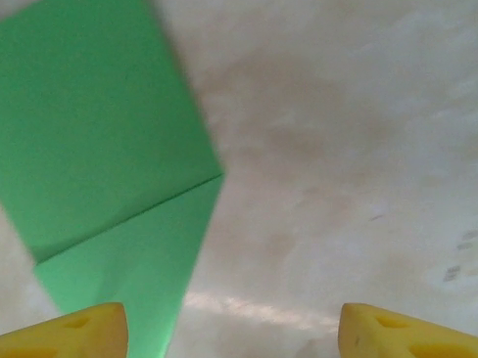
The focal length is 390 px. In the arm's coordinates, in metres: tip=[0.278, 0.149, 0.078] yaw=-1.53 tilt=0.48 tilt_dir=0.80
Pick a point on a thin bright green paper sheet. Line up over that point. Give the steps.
Thin bright green paper sheet: at (67, 99)
Where the gripper would land: (289, 245)
Gap right in the image ≈ -0.094 m
Gap up in the image ≈ 0.061 m
Image right, in the arm's axes = (cos(yaw), sin(yaw)) = (cos(-1.53), sin(-1.53)) = (0.041, -0.999)
Image up, in the arm's axes = (-sin(yaw), cos(yaw)) = (0.999, 0.041)
Move = gap right * image right + gap up * image up = -0.094 * (0.041, -0.999) + 0.061 * (0.999, 0.041) = (0.057, 0.096) m
New position = tip + move = (0.278, 0.149) + (0.057, 0.096) = (0.335, 0.245) m
Distance to move = sqrt(0.057^2 + 0.096^2) = 0.112 m
Lined up before the move (within 0.02 m)? 0.112 >= 0.02, so no
